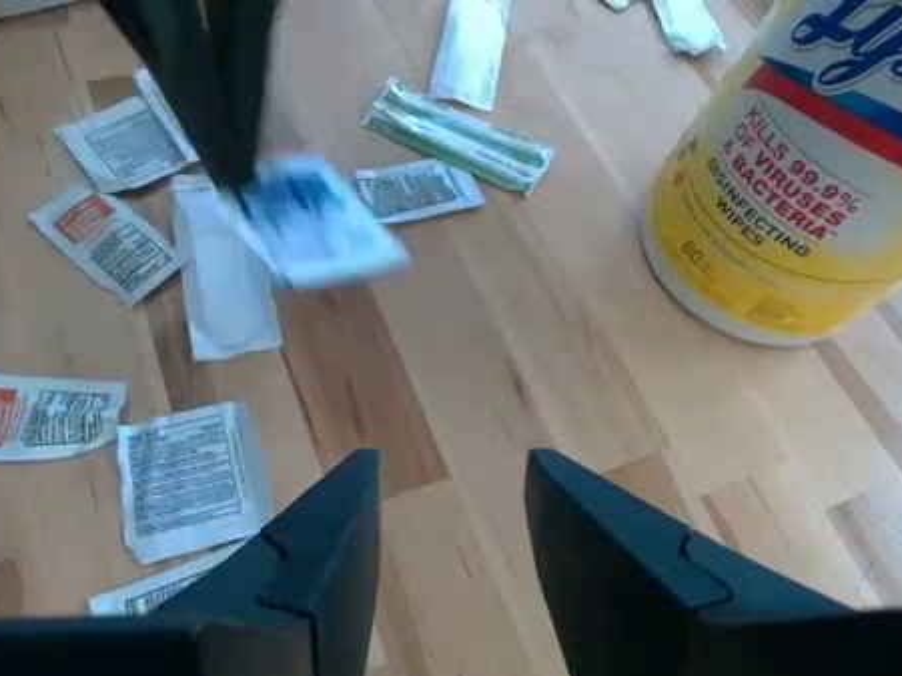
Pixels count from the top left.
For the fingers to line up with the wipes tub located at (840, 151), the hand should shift 12.5 cm right.
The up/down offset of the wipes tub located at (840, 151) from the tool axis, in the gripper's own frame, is 4.6 cm up.
